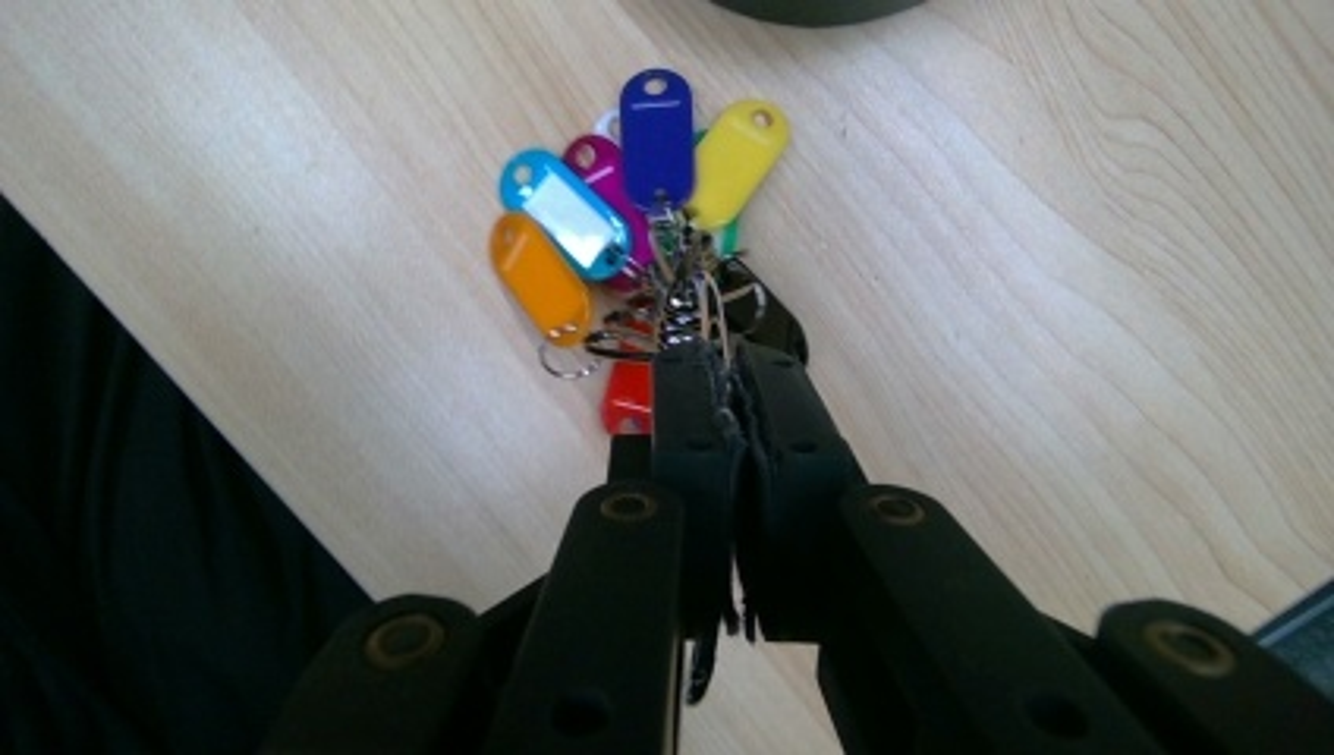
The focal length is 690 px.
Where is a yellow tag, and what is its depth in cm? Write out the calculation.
Pixel: (744, 146)
Edge pixels: (693, 215), (771, 104)
Span in the image = sqrt((771 - 693)**2 + (215 - 104)**2) = 136 px
Actual span ~ 4.2 cm
Depth = focal length * actual span / span in the image = 690 * 4.2 / 136 = 21.3 cm
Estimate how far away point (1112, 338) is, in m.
0.224
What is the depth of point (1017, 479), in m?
0.231
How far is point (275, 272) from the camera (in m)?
0.212
